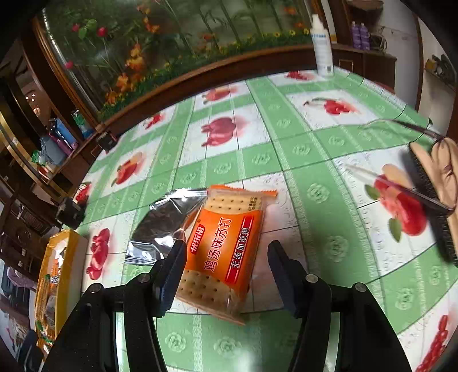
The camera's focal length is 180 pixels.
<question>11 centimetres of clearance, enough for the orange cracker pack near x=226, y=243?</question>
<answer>Yes.</answer>
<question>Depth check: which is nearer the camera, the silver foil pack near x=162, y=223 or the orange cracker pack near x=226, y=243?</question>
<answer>The orange cracker pack.</answer>
